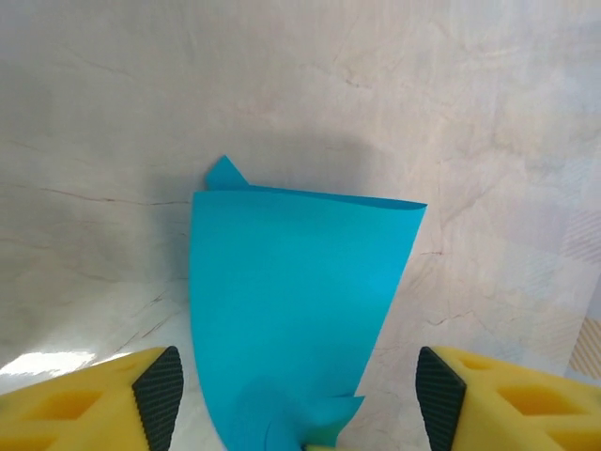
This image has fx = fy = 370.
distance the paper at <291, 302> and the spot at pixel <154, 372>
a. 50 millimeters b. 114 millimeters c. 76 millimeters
c

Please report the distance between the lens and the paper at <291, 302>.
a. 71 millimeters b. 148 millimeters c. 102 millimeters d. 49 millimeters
b

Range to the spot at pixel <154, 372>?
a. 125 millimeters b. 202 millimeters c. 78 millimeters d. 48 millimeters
c

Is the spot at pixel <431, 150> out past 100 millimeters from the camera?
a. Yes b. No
a

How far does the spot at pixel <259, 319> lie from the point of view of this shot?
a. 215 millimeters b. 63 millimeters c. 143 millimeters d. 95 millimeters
c

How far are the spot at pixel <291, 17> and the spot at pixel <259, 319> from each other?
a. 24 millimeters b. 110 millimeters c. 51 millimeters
b

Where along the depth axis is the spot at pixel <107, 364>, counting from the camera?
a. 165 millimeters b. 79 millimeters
b

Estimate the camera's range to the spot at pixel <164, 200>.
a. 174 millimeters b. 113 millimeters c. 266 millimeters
b

